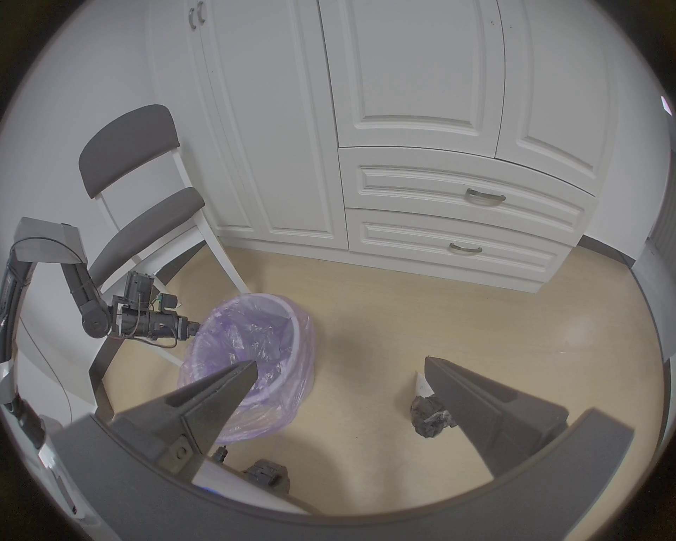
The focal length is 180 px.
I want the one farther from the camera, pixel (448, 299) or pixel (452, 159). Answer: pixel (448, 299)
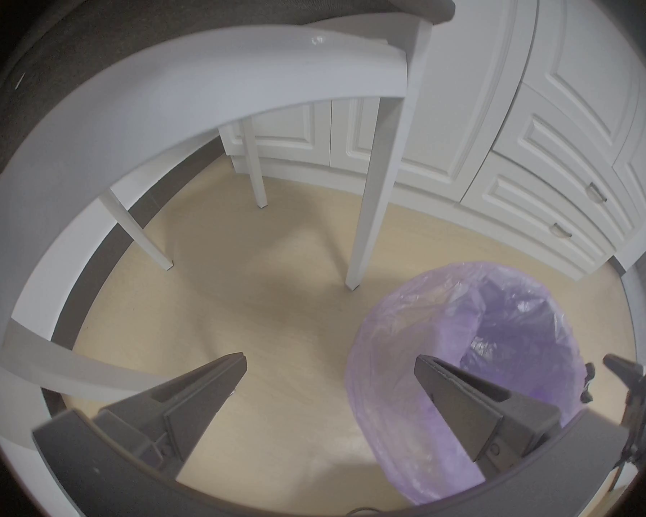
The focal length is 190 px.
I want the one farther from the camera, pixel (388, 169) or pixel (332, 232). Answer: pixel (332, 232)
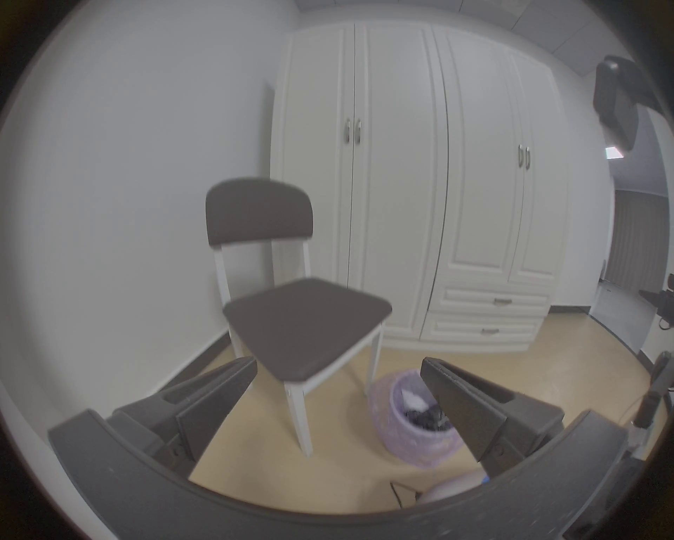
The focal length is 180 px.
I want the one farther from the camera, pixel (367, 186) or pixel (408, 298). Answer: pixel (408, 298)
